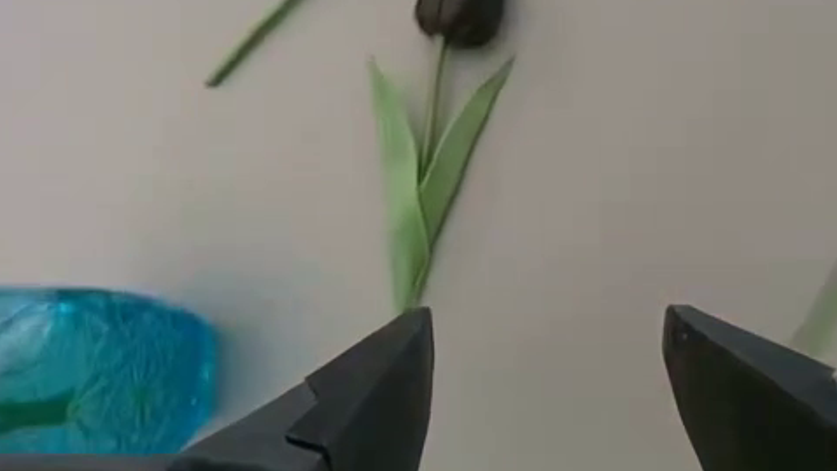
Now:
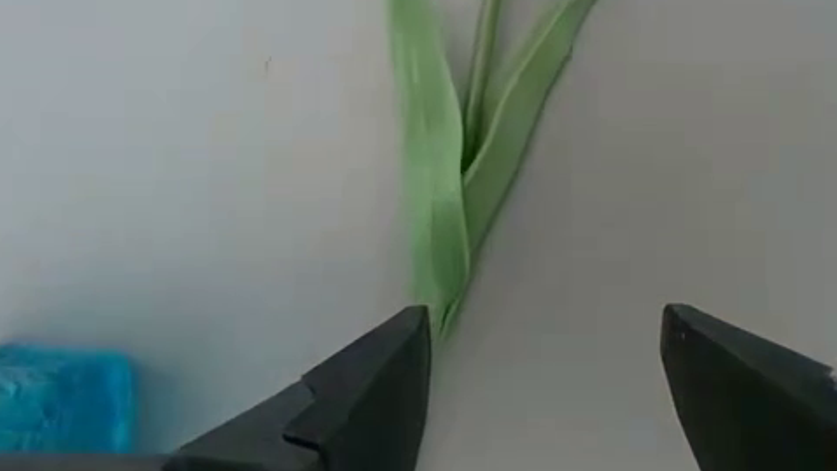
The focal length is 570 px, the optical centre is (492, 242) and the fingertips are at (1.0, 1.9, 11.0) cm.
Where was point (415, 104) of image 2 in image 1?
[387, 150]
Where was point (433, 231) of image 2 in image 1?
[402, 220]
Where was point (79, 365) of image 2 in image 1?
[177, 313]
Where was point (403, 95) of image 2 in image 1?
[381, 144]
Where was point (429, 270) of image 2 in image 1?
[400, 245]
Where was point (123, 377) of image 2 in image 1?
[207, 325]
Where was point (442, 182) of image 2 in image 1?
[404, 192]
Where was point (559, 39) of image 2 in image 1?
[478, 107]
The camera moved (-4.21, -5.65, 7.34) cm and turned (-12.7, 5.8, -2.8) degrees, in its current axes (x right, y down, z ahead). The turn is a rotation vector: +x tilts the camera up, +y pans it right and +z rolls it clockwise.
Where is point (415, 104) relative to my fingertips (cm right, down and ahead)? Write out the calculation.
Same point in image 1: (387, 150)
Lens distortion: small
With the camera's turn undone = (387, 150) rotated by (12.7, -5.8, 2.8) degrees = (325, 2)
Parallax in y = 2 − 104 = -102 px
Pixels from centre = 2 − 242 = -240 px
Depth = (focal length × move down − pixels from centre × move ahead) ÷ parallax = (570 × (-5.65) − (-240) × 7.34) ÷ (-102) = (-3220.5 − (-1761.6)) ÷ (-102) = -1458.9 ÷ (-102) = 14.3 cm
Right of the camera = (x − centre x) × depth ÷ focal length = (415 − 492) × 14.3 ÷ 570 = -1.9 cm
Down from the camera = (y − centre y) × depth ÷ focal length = (104 − 242) × 14.3 ÷ 570 = -3.5 cm
Offset = (right, down, depth) − fingertips = (-1.9, -3.5, 14.3) − (1.0, 1.9, 11.0) = (-2.9, -5.4, 3.3) cm
Between the fingers? no
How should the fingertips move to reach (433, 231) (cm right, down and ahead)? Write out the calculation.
Same point in image 1: (402, 220)
Lens distortion: small
With the camera's turn undone = (402, 220) rotated by (12.7, -5.8, 2.8) degrees = (342, 82)
Parallax in y = 82 − 231 = -149 px
Pixels from centre = 82 − 242 = -160 px
Depth = (focal length × move down − pixels from centre × move ahead) ÷ parallax = (570 × (-5.65) − (-160) × 7.34) ÷ (-149) = (-3220.5 − (-1174.4)) ÷ (-149) = -2046.1 ÷ (-149) = 13.7 cm
Right of the camera = (x − centre x) × depth ÷ focal length = (433 − 492) × 13.7 ÷ 570 = -1.4 cm
Down from the camera = (y − centre y) × depth ÷ focal length = (231 − 242) × 13.7 ÷ 570 = -0.3 cm
Offset = (right, down, depth) − fingertips = (-1.4, -0.3, 13.7) − (1.0, 1.9, 11.0) = (-2.4, -2.2, 2.7) cm
Between the fingers? no
